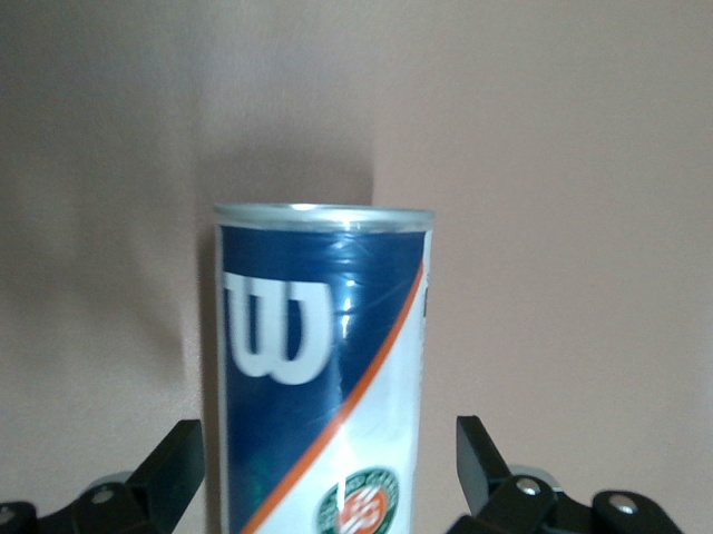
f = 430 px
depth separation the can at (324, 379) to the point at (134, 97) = 1.5 in
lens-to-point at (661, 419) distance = 11.1 in
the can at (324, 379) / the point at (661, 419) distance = 10.9 in
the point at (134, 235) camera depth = 6.3 in
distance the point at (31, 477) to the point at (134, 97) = 5.8 in
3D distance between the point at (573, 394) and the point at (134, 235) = 9.7 in
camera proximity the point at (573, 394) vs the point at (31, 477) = the point at (31, 477)
